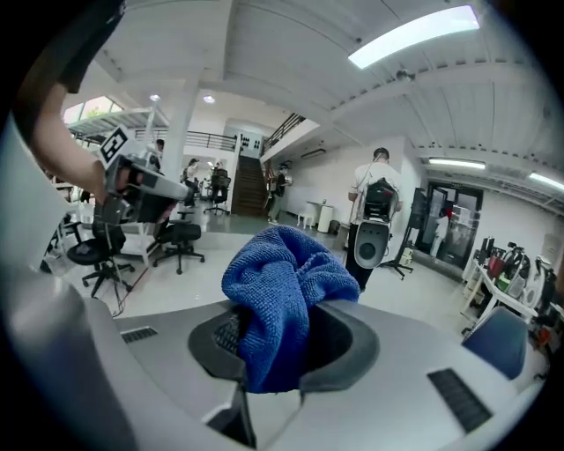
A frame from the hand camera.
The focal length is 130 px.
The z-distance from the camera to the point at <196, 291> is 122.4cm.
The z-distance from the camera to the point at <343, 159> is 361.0cm.
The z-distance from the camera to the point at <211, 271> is 161.4cm.
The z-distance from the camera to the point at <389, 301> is 149.9cm.
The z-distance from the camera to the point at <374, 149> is 265.5cm.
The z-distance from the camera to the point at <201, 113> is 566.9cm.
